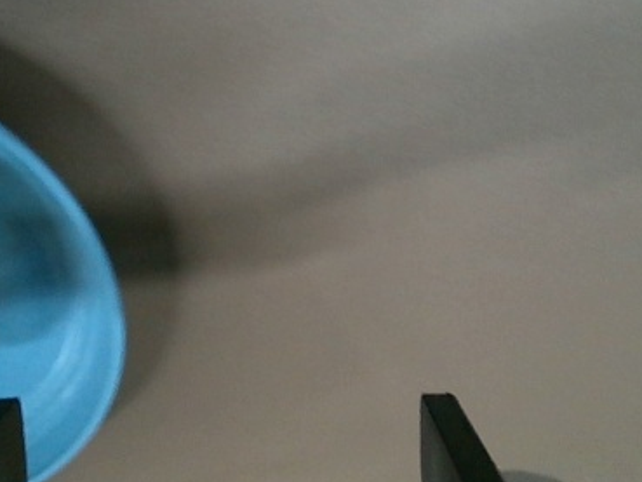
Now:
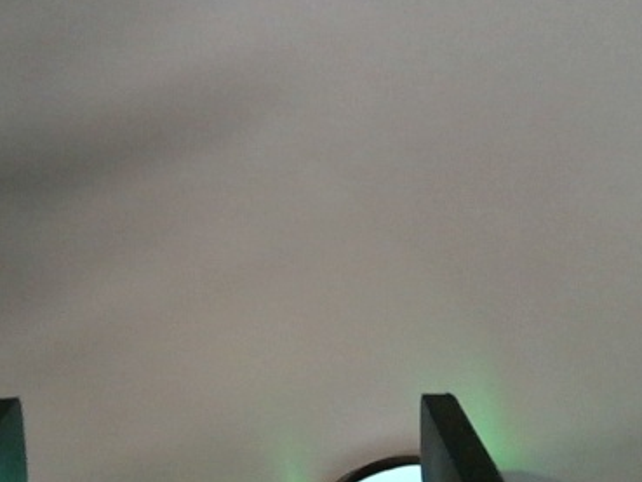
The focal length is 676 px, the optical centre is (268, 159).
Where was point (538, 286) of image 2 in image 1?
out of view
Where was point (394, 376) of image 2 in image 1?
out of view
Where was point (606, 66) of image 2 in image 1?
out of view
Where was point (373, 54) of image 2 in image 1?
out of view
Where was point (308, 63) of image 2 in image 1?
out of view
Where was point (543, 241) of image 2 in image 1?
out of view
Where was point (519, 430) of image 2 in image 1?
out of view
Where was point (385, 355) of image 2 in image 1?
out of view
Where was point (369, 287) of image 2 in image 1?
out of view
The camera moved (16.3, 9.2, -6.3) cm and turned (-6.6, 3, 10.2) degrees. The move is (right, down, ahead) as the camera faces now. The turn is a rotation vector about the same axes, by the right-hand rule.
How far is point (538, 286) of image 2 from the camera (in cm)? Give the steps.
Same point in image 1: out of view, so can't triangulate
Depth by eye ≈ 51.0 cm
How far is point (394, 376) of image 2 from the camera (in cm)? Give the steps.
Same point in image 1: out of view, so can't triangulate
Depth by eye ≈ 53.3 cm
